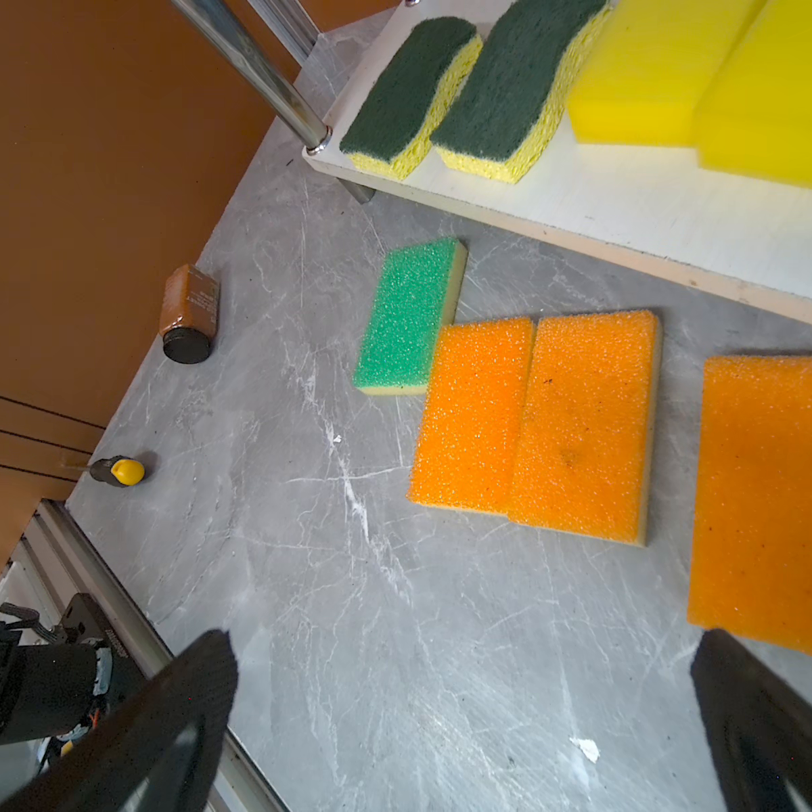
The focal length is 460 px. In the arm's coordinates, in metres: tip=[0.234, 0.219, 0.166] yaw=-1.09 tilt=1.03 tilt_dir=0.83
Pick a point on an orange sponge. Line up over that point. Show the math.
Orange sponge: pixel (482, 353)
Where the gripper would land: (628, 642)
Offset right in the picture ≈ -0.061 m
Offset up in the picture ≈ 0.155 m
Picture right, in the arm's axes = (cos(yaw), sin(yaw)) = (cos(-1.09), sin(-1.09)) = (0.462, -0.887)
Picture up, in the arm's axes = (-sin(yaw), cos(yaw)) = (0.887, 0.462)
Move = offset right * picture right + offset up * picture up = -0.061 * (0.462, -0.887) + 0.155 * (0.887, 0.462) = (0.109, 0.126) m
Goal = tip + move = (0.234, 0.219) + (0.109, 0.126) = (0.343, 0.345) m
Length of the move = sqrt(0.109^2 + 0.126^2) = 0.167 m
Already lined up (within 0.02 m)? 0.167 >= 0.02, so no
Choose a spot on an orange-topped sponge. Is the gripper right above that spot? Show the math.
Orange-topped sponge: pixel (794, 531)
Where the gripper would land: (628, 642)
Offset right in the picture ≈ 0.076 m
Offset up in the picture ≈ 0.037 m
Picture right, in the arm's axes = (cos(yaw), sin(yaw)) = (cos(-1.09), sin(-1.09)) = (0.462, -0.887)
Picture up, in the arm's axes = (-sin(yaw), cos(yaw)) = (0.887, 0.462)
Move = offset right * picture right + offset up * picture up = 0.076 * (0.462, -0.887) + 0.037 * (0.887, 0.462) = (0.068, -0.050) m
Goal = tip + move = (0.234, 0.219) + (0.068, -0.050) = (0.302, 0.169) m
Length of the move = sqrt(0.068^2 + (-0.050)^2) = 0.084 m
Lined up (within 0.02 m)? 0.084 >= 0.02, so no
